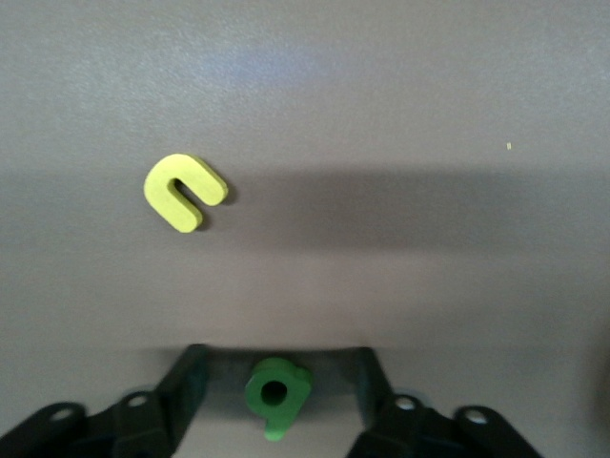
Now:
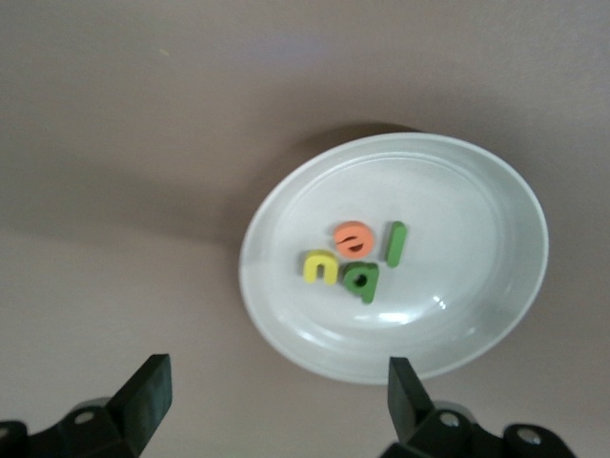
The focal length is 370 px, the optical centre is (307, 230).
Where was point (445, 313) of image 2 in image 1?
out of view
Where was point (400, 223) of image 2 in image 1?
out of view
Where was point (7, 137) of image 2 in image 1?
[255, 327]
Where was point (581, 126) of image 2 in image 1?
out of view
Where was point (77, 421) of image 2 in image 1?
on the gripper
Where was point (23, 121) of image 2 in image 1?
[282, 297]
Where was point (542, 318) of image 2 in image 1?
out of view
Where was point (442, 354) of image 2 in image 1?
out of view
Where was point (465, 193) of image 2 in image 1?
out of view
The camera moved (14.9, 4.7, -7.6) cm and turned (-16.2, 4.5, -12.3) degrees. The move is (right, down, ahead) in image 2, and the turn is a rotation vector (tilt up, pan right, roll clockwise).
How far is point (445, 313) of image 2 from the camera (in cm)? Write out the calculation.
In image 1: out of view, so can't triangulate
Depth by eye ≈ 28.0 cm
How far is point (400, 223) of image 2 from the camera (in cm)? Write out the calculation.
In image 1: out of view, so can't triangulate
Depth by eye ≈ 24.3 cm
